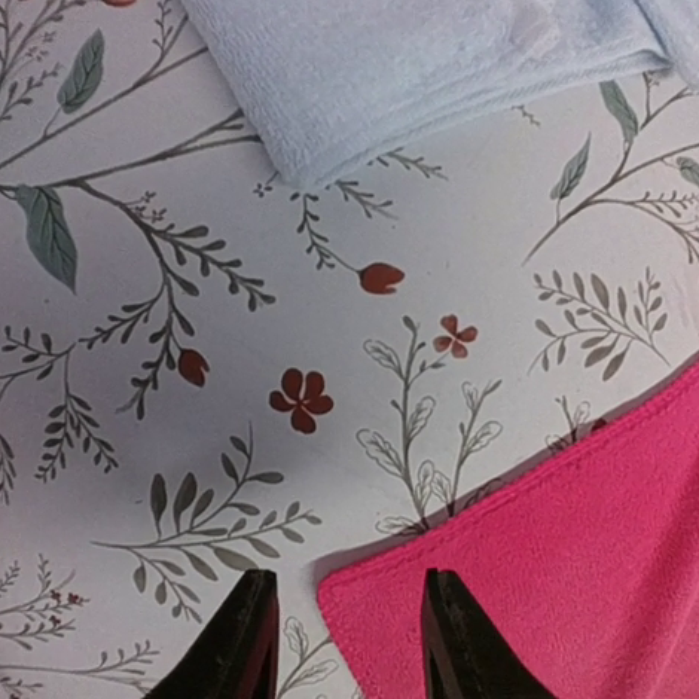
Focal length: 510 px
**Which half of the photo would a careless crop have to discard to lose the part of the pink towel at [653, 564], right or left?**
Right.

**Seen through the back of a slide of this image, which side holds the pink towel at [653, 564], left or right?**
Left.

